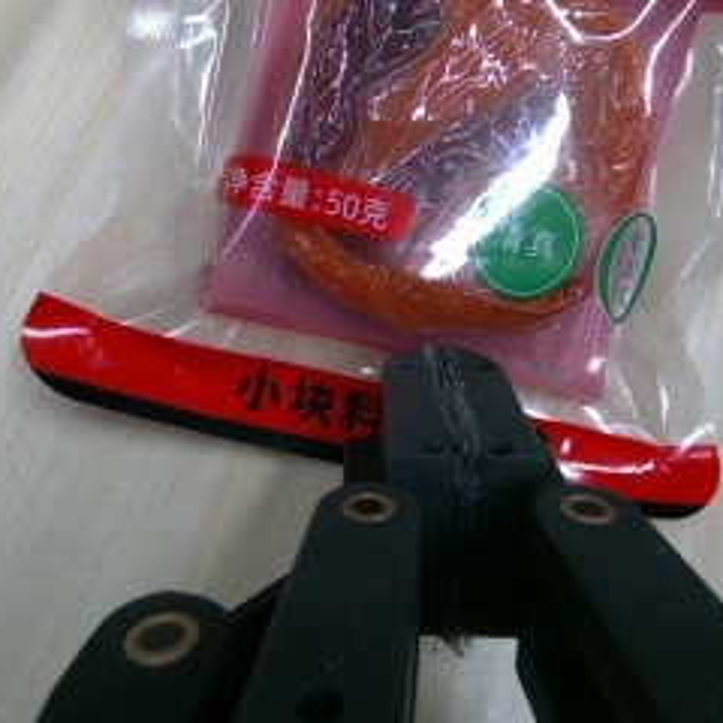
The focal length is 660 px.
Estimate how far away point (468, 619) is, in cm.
7.4
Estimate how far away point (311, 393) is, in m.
0.11
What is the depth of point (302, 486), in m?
0.11
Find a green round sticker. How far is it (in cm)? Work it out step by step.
Position in the image: (528, 251)
Endpoints: (491, 287), (574, 213)
Apparent span = √((574 - 491)² + (287 - 213)²) = 111 px
Actual span ≈ 1.9 cm
Depth = focal length · actual span / apparent span = 660 · 1.9 / 111 = 11.3 cm
